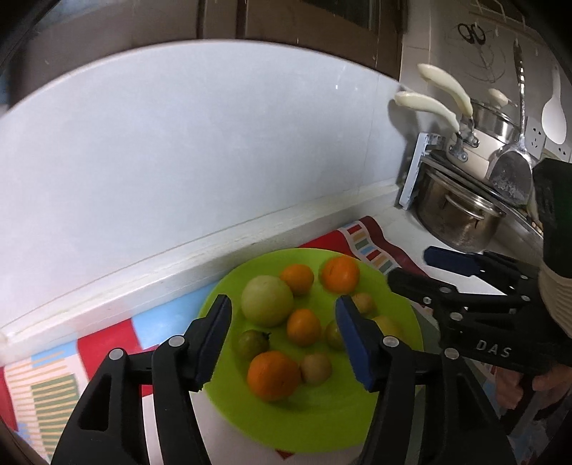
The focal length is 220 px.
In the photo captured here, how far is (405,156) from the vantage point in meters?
0.371

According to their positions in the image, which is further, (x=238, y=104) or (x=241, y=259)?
(x=241, y=259)

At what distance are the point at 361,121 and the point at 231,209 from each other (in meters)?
0.206

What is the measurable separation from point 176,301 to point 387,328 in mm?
204

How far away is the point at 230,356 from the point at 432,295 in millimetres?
163

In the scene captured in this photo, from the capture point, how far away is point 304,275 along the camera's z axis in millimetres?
222

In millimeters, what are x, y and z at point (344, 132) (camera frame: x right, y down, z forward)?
(76, -139, 244)

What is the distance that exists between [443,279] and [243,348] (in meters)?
0.290

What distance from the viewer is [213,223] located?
8.45 inches

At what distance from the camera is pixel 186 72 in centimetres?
11.5

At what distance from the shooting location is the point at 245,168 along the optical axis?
0.656 ft

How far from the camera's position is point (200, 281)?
0.221 m

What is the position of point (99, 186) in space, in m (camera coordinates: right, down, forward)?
(-0.145, -0.044, 0.123)

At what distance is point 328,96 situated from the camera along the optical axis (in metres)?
0.199

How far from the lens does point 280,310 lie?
0.189 meters

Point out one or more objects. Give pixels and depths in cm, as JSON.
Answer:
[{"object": "lime green plate", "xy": [321, 421], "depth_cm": 12.8}, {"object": "steel pot", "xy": [457, 218], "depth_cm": 28.8}]

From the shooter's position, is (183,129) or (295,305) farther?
(295,305)

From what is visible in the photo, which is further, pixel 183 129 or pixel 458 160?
pixel 458 160
